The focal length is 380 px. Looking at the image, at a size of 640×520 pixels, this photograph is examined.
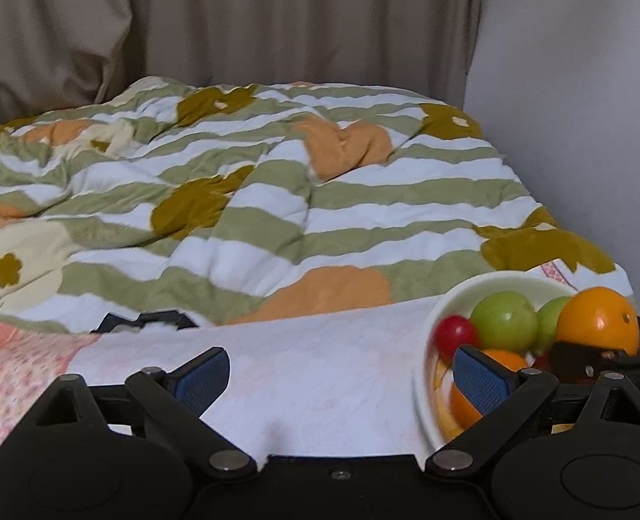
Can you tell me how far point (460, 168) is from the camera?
77.5cm

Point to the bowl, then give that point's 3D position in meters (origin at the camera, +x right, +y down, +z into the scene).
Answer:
(489, 282), at (0.134, 0.018, 0.280)

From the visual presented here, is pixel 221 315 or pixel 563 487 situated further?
pixel 221 315

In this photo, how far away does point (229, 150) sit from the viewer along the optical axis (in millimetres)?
780

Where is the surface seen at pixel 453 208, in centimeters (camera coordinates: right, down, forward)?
(25.3, -9.9, 68.9)

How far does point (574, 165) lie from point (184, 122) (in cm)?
99.2

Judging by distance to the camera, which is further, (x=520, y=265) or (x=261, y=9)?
(x=261, y=9)

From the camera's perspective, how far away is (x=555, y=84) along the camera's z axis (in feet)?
2.464

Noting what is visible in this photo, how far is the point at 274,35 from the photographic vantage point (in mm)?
1096

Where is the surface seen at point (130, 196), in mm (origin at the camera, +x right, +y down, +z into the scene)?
(-368, -123, 663)

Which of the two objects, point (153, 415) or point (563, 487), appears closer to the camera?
point (563, 487)

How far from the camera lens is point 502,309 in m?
0.244

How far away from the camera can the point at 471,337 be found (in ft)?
0.796

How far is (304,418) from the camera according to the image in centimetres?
23.5

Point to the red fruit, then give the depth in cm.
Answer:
[455,332], 24.3 cm

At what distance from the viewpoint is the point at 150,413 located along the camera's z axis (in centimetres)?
7.6

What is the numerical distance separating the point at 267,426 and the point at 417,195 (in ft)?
1.941

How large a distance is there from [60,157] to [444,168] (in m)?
0.885

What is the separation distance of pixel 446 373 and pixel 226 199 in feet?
1.621
